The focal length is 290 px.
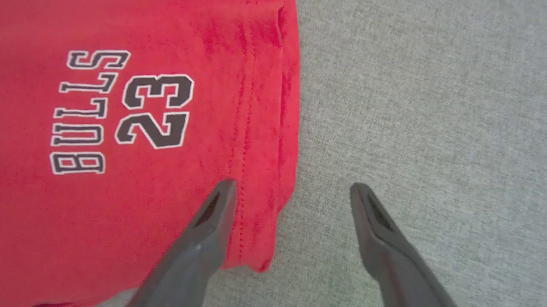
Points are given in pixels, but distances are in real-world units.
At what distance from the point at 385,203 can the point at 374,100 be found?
0.05m

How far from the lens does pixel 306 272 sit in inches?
4.74

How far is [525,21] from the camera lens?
0.15 meters

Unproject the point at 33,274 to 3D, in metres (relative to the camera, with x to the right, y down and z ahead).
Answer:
(-0.096, 0.048, 0.113)

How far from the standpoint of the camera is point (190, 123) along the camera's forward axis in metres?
0.12

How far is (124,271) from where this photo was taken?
0.12 metres

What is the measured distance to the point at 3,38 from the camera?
133 millimetres

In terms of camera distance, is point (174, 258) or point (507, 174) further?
point (507, 174)

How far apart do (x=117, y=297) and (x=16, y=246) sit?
0.04 m

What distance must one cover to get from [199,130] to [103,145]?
0.04 metres

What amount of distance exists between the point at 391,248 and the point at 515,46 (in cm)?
13.9

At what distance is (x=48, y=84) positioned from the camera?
0.13 meters

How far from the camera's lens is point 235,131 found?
12.1 centimetres

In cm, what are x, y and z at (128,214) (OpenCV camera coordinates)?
(-5.8, 2.5, 11.8)

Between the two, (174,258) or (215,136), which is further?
(215,136)

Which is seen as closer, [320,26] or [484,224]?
[484,224]

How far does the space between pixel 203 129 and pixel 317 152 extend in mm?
51

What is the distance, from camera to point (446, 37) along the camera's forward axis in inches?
5.62

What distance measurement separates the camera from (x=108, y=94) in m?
0.13

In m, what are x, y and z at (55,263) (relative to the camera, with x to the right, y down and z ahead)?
(-0.087, 0.044, 0.115)

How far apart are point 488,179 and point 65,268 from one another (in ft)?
0.60
